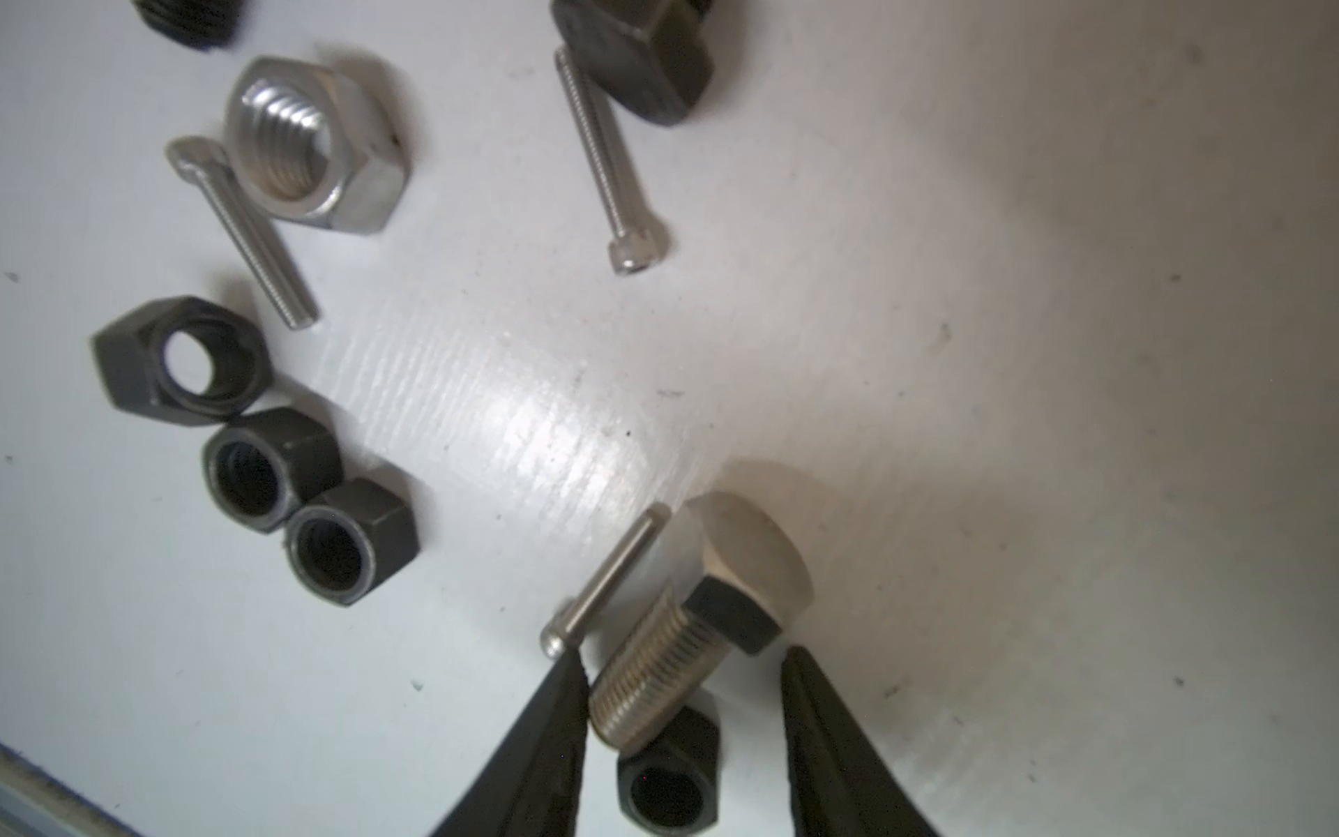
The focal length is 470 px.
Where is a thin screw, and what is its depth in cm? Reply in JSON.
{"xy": [565, 632], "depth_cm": 9.5}
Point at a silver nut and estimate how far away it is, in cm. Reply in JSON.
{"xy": [314, 149], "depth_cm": 8.5}
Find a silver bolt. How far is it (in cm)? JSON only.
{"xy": [197, 158], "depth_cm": 8.6}
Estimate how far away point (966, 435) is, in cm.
8.2
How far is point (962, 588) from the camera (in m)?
0.087
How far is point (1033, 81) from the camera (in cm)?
7.0
